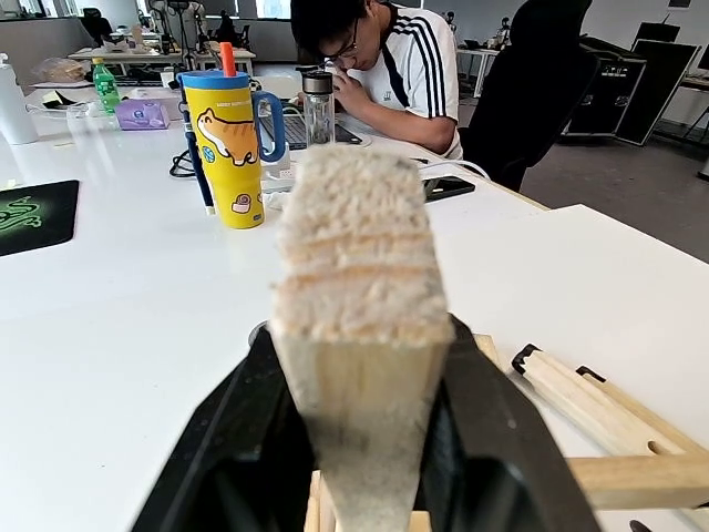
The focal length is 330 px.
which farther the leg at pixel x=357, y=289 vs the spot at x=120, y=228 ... The spot at x=120, y=228
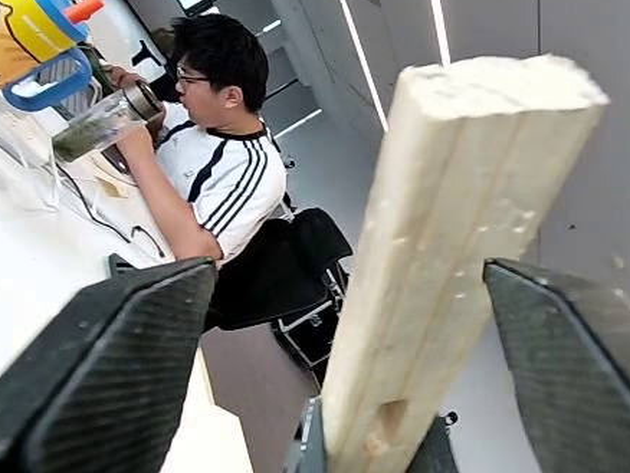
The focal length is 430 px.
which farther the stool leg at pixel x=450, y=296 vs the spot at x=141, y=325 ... The stool leg at pixel x=450, y=296
